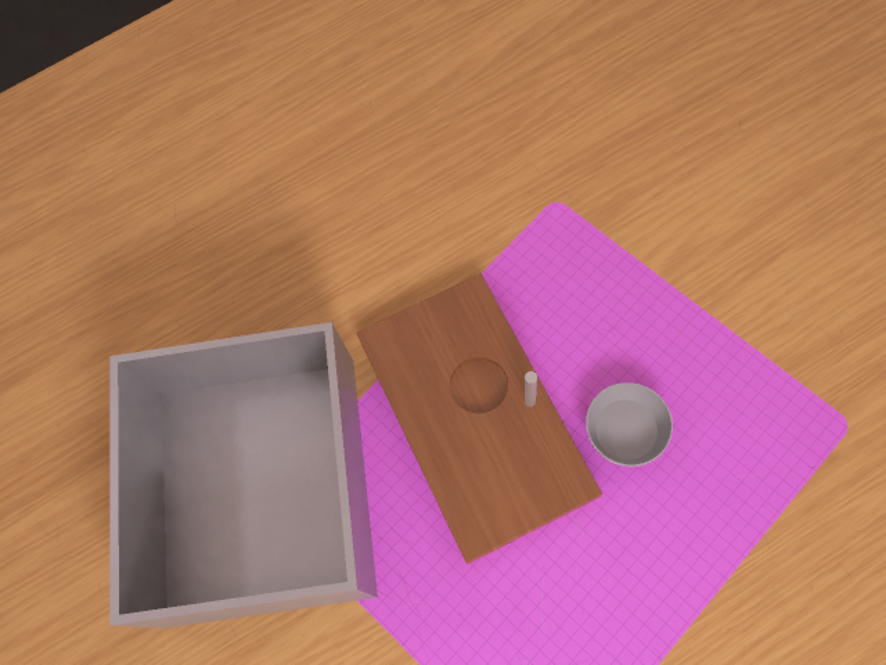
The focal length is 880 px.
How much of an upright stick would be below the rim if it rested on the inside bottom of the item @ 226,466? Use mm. 89 mm
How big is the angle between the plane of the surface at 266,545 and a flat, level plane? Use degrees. 0 deg
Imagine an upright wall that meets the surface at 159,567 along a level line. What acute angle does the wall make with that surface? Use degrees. 2 deg
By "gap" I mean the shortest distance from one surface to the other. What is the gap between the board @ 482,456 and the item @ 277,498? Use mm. 12 mm
